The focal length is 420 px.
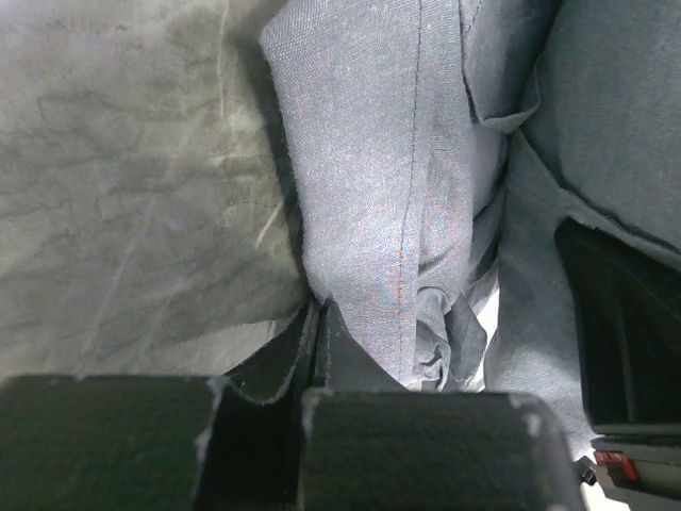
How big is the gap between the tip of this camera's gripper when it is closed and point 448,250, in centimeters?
5.2

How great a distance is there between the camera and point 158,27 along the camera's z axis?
74 mm

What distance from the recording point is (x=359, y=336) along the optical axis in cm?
14.5

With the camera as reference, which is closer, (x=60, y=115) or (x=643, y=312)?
(x=60, y=115)

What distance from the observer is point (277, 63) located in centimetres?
8.4

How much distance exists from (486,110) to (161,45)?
0.10m

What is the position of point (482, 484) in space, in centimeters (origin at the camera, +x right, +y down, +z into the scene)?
(1.0, 1.6, 2.9)

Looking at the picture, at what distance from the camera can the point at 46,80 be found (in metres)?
0.07

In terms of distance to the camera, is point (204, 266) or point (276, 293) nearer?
point (204, 266)

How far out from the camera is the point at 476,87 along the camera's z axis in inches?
4.97

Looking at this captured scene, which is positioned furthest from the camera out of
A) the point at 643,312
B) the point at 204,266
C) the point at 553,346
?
the point at 553,346

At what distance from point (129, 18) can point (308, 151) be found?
0.04 m

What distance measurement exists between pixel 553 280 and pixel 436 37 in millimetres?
115

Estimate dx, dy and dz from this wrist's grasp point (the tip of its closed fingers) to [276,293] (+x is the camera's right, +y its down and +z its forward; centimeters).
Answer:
(-1.4, -0.6, -1.4)

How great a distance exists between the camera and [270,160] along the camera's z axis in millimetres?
106

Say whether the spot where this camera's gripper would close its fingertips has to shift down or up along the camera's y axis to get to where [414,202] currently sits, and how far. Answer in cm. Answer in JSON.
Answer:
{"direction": "up", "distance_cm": 3.5}

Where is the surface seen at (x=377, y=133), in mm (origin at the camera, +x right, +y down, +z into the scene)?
(10, -32, 108)

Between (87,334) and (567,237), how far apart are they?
159mm

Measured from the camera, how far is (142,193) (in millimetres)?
87

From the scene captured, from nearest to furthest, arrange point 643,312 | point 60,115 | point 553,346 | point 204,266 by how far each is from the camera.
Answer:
point 60,115 → point 204,266 → point 643,312 → point 553,346

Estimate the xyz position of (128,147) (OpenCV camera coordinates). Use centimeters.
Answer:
(-4.1, -2.2, 8.0)

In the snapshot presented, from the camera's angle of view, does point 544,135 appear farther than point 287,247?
Yes

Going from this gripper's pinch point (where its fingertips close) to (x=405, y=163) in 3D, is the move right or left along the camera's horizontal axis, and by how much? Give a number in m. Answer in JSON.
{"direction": "right", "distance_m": 0.025}

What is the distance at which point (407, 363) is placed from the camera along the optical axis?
0.518ft

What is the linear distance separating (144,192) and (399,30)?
6.7 cm

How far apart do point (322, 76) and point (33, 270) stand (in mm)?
70

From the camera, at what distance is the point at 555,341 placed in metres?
0.17
